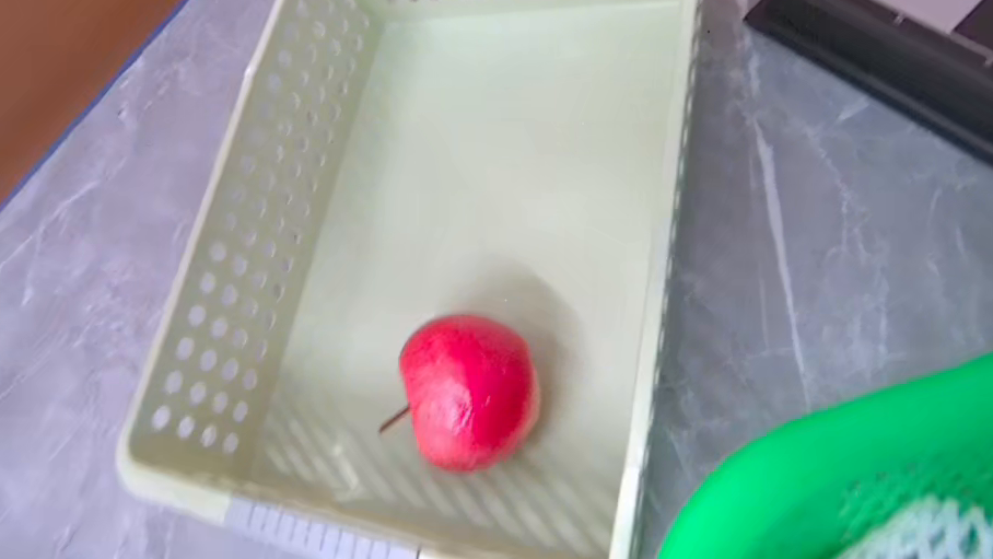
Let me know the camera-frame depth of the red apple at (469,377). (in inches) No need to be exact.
11 in
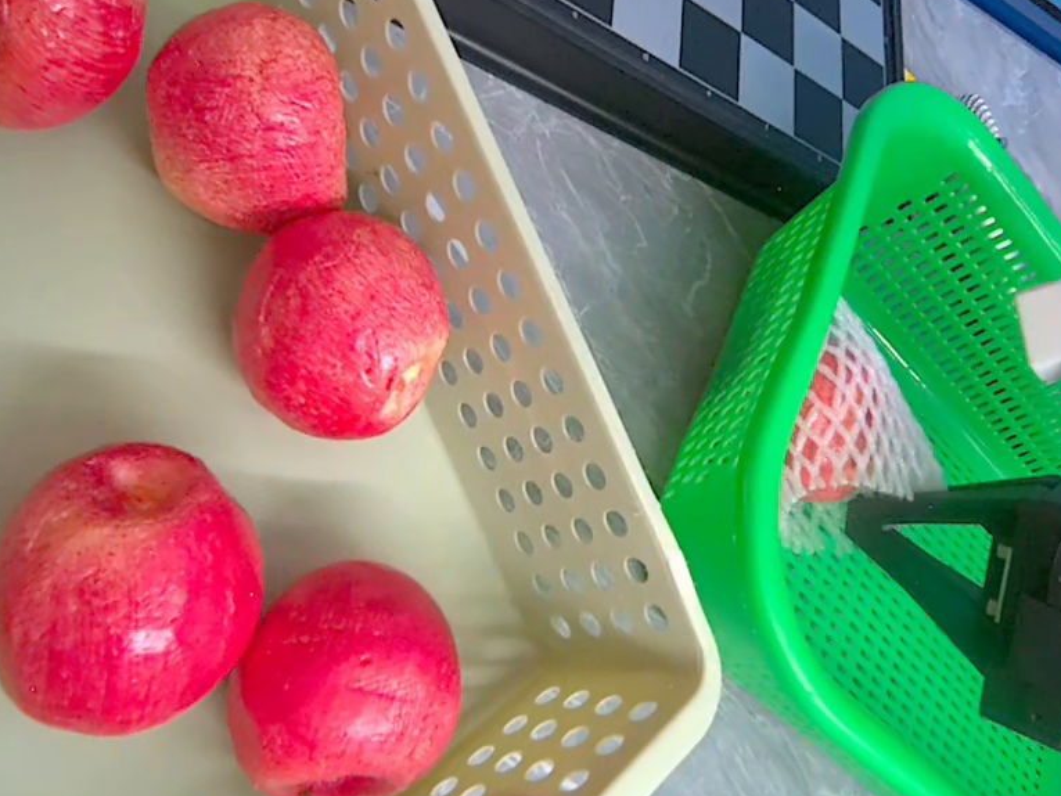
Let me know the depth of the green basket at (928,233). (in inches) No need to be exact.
18 in
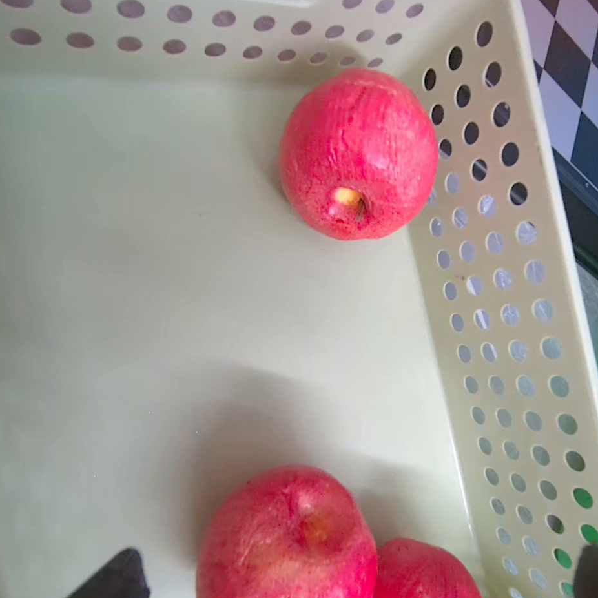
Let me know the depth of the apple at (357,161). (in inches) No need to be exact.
6 in
